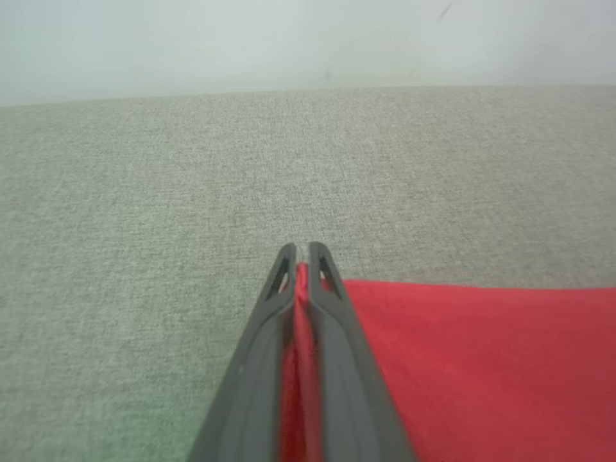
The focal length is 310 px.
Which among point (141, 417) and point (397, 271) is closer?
point (141, 417)

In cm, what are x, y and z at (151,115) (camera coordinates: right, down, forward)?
(-9.4, -7.0, 18.5)

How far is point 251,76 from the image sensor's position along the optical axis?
0.350 meters

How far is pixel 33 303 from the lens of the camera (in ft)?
0.353

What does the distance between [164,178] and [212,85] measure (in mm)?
249

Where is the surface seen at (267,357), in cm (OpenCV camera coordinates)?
(-0.9, 2.8, 6.8)

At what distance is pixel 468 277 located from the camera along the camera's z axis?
120mm

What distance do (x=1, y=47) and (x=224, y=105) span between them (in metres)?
0.289

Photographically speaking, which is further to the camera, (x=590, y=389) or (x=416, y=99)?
(x=416, y=99)

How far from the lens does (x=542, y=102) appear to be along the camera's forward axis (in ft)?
0.684

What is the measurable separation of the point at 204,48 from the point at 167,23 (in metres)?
0.039

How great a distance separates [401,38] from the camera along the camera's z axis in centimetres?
33.9

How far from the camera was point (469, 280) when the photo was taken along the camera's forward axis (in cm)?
11.9

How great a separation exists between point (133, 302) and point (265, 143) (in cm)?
10.2

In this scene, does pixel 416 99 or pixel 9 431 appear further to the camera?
pixel 416 99

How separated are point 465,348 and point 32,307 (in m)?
0.159

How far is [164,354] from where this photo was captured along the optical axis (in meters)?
0.099

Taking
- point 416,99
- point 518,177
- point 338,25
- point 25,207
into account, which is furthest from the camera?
point 338,25

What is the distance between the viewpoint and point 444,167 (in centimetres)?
15.9

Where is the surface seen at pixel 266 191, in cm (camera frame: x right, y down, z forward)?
(-1.9, -1.8, 14.4)

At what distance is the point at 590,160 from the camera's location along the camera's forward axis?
6.64 inches

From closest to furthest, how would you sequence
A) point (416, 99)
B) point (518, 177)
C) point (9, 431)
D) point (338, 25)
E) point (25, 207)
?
point (9, 431) < point (25, 207) < point (518, 177) < point (416, 99) < point (338, 25)

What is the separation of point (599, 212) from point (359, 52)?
286 millimetres
